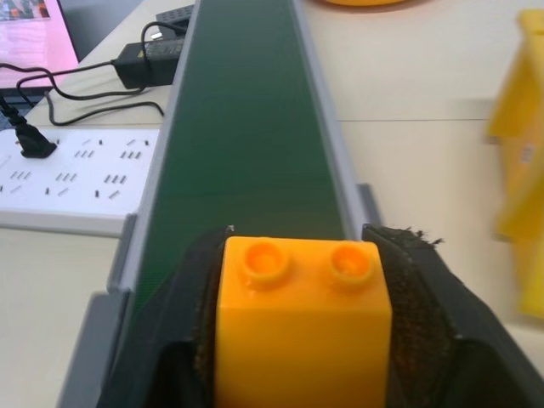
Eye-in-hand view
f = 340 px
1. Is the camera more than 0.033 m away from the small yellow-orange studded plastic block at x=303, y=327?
Yes
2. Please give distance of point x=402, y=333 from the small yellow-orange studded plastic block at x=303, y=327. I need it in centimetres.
2.1 cm
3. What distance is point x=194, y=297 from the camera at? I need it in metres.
0.064 m
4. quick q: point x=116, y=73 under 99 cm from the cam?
Yes
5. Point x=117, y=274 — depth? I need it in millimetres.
134 mm
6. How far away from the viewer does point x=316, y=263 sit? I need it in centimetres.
7.0 cm
